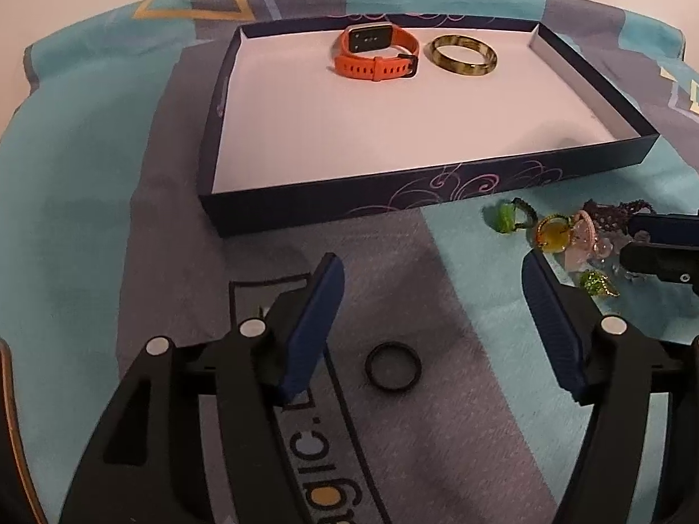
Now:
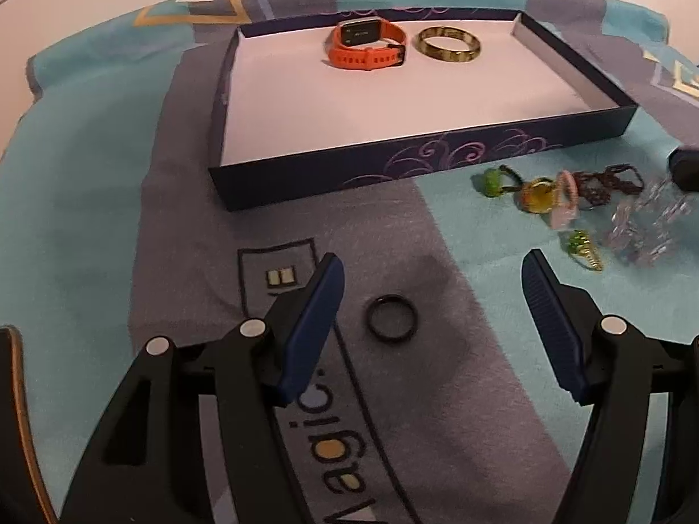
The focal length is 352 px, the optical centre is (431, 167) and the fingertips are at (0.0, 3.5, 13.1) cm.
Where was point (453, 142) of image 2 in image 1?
[466, 174]
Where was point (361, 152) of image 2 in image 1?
[366, 183]
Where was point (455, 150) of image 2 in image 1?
[467, 182]
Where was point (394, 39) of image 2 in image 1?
[406, 47]
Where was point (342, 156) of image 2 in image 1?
[346, 186]
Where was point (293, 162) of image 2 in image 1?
[291, 192]
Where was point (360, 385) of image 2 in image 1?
[358, 435]
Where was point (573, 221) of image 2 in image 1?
[587, 262]
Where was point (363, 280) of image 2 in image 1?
[364, 323]
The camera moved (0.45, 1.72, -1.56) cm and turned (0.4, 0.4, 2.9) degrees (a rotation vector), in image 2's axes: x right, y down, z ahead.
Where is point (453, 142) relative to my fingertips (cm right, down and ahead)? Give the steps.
Same point in image 1: (466, 174)
Lens distortion: small
Corrected for the turn = (466, 174) rotated by (-0.4, -0.4, -2.9) degrees = (464, 175)
Disparity in y = 175 - 142 = 33 px
Pixels from centre = 175 - 167 = 8 px
Depth = (focal length * move down - pixels from centre * move ahead) / disparity = (352 * 1.72 - 8 * (-1.56)) / 33 = (605.44 - (-12.48)) / 33 = 617.92 / 33 = 18.7 cm
Right of the camera = (x - centre x) * depth / focal length = (453 - 431) * 18.7 / 352 = 1.2 cm
Down from the camera = (y - centre y) * depth / focal length = (142 - 167) * 18.7 / 352 = -1.3 cm
Offset = (right, down, depth) - fingertips = (1.2, -1.3, 18.7) - (0.0, 3.5, 13.1) = (1.2, -4.8, 5.6) cm
Between the fingers? no
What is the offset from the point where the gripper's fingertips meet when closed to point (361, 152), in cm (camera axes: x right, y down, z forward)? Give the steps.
Same point in image 1: (366, 183)
Lens distortion: small
Corrected for the turn = (366, 183) rotated by (-0.4, -0.4, -2.9) degrees = (364, 189)
Disparity in y = 189 - 152 = 37 px
Pixels from centre = 189 - 167 = 22 px
Depth = (focal length * move down - pixels from centre * move ahead) / disparity = (352 * 1.72 - 22 * (-1.56)) / 37 = (605.44 - (-34.32)) / 37 = 639.76 / 37 = 17.3 cm
Right of the camera = (x - centre x) * depth / focal length = (361 - 431) * 17.3 / 352 = -3.4 cm
Down from the camera = (y - centre y) * depth / focal length = (152 - 167) * 17.3 / 352 = -0.7 cm
Offset = (right, down, depth) - fingertips = (-3.4, -0.7, 17.3) - (0.0, 3.5, 13.1) = (-3.4, -4.2, 4.2) cm
Between the fingers? no
